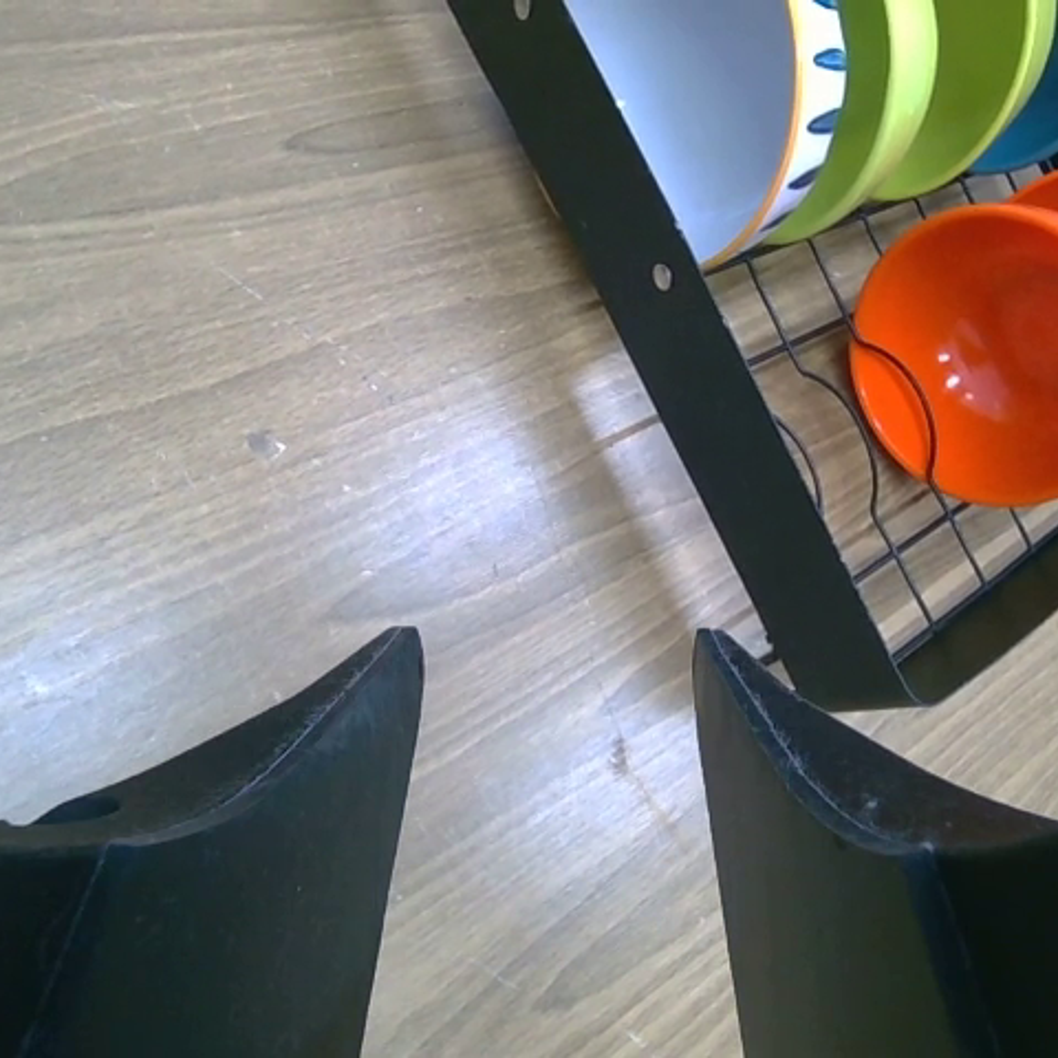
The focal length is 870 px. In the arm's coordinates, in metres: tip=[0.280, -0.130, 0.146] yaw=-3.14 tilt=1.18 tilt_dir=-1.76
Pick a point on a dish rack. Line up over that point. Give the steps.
Dish rack: pixel (891, 589)
Going straight down, the gripper lands at: (396, 704)
Gap right in the image ~ 0.200 m
Gap up in the image ~ 0.052 m
Image right, in the arm's axes = (cos(yaw), sin(yaw)) = (cos(-3.14), sin(-3.14)) = (-1.000, -0.002)
Image up, in the arm's axes = (-sin(yaw), cos(yaw)) = (0.002, -1.000)
Move = gap right * image right + gap up * image up = 0.200 * (-1.000, -0.002) + 0.052 * (0.002, -1.000) = (-0.200, -0.052) m
Goal = tip + move = (0.280, -0.130) + (-0.200, -0.052) = (0.080, -0.182) m
Length of the move = sqrt((-0.200)**2 + (-0.052)**2) = 0.207 m
Lined up to begin with (within 0.02 m)? 0.207 >= 0.02, so no
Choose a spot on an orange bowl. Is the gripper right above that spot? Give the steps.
Orange bowl: pixel (1015, 314)
Going straight down, the gripper lands at: (396, 704)
Gap right in the image ~ 0.210 m
Gap up in the image ~ 0.146 m
Image right, in the arm's axes = (cos(yaw), sin(yaw)) = (cos(-3.14), sin(-3.14)) = (-1.000, -0.002)
Image up, in the arm's axes = (-sin(yaw), cos(yaw)) = (0.002, -1.000)
Move = gap right * image right + gap up * image up = 0.210 * (-1.000, -0.002) + 0.146 * (0.002, -1.000) = (-0.210, -0.146) m
Goal = tip + move = (0.280, -0.130) + (-0.210, -0.146) = (0.070, -0.276) m
Length of the move = sqrt((-0.210)**2 + (-0.146)**2) = 0.256 m
Lined up (within 0.02 m)? 0.256 >= 0.02, so no
